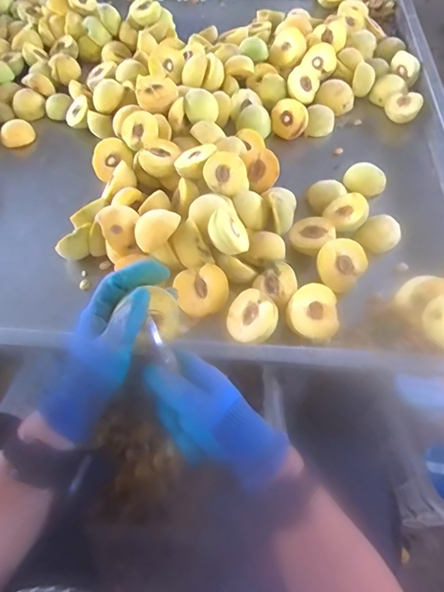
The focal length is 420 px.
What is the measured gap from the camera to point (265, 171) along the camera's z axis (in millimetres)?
691

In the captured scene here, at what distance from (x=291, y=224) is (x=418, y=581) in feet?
2.223

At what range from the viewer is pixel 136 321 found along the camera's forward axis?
1.258 ft

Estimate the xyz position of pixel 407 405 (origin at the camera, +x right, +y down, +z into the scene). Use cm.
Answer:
(26.3, 15.5, 58.9)

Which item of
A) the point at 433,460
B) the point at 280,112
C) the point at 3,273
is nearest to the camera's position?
the point at 433,460

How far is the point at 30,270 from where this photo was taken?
2.155 ft

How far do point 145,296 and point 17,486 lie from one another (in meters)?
0.213

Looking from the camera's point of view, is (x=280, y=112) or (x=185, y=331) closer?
(x=185, y=331)

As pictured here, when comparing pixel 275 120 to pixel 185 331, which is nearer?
pixel 185 331

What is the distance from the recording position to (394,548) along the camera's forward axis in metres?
0.752

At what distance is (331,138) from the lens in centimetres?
80.6

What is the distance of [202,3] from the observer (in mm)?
1130

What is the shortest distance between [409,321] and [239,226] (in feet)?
0.845

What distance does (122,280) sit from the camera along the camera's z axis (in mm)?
410

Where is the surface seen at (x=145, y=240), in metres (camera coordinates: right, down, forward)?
(-0.102, -0.075, 0.557)

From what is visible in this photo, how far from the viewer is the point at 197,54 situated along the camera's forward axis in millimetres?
804

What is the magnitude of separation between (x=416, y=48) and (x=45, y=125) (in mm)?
807

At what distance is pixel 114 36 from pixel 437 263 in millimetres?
876

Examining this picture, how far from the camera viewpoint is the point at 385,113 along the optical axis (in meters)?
0.813

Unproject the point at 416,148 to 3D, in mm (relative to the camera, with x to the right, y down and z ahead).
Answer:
(356, -269, 759)

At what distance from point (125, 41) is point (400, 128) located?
25.84 inches

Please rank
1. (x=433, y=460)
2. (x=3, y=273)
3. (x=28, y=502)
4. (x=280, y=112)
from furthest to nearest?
(x=280, y=112) > (x=3, y=273) > (x=433, y=460) > (x=28, y=502)

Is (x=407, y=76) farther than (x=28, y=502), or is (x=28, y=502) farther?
(x=407, y=76)
